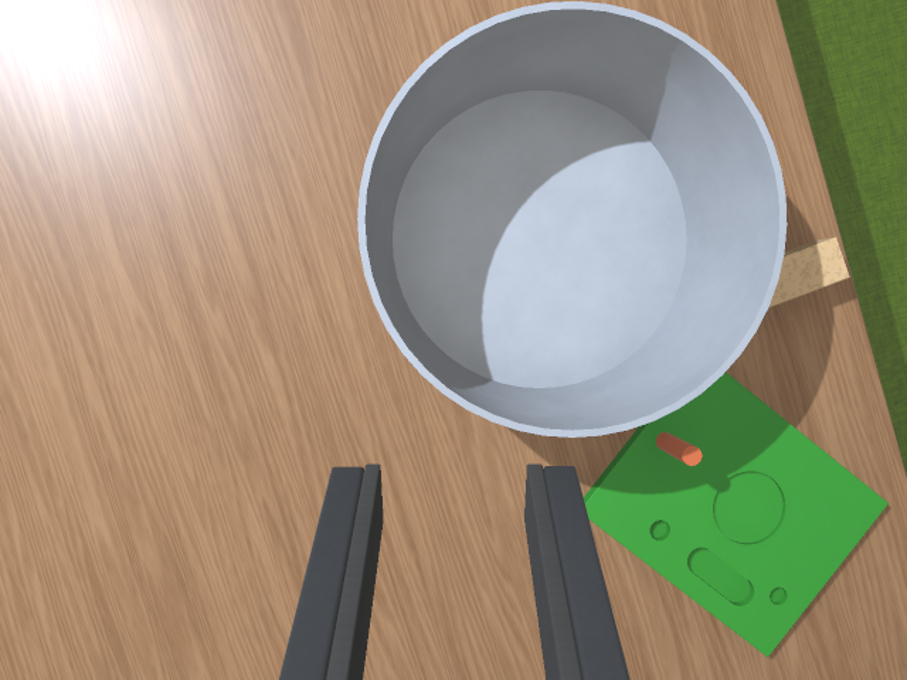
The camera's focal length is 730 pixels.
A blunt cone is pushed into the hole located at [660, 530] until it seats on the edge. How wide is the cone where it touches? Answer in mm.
15
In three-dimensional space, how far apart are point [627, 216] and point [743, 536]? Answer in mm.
253
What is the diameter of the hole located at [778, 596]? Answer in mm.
13
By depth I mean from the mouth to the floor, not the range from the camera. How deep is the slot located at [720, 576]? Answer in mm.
7
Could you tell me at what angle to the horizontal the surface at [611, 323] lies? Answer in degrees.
0
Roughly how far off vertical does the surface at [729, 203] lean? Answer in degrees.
6
